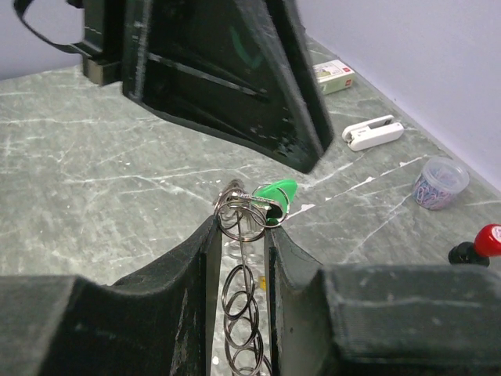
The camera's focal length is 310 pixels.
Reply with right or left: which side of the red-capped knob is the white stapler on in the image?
left
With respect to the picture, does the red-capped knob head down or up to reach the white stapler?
up
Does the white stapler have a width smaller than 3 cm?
no
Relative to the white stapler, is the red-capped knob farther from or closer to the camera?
closer
